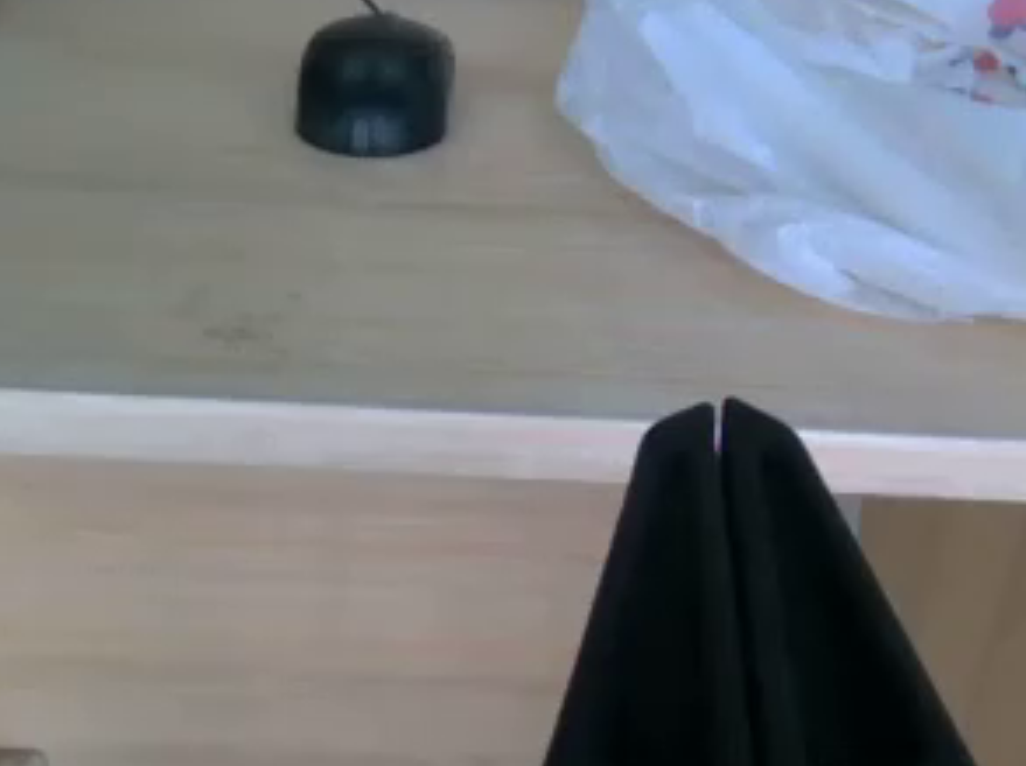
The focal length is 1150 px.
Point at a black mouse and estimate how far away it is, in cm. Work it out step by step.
Location: (376, 57)
Edges: (299, 85), (449, 85)
Apparent size = 449 - 299 = 150 px
Real size ≈ 4.9 cm
Distance from the camera = focal length * real size / apparent size = 1150 * 4.9 / 150 = 37.6 cm
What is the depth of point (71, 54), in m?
0.43
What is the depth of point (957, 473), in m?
0.26
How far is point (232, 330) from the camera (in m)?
0.28
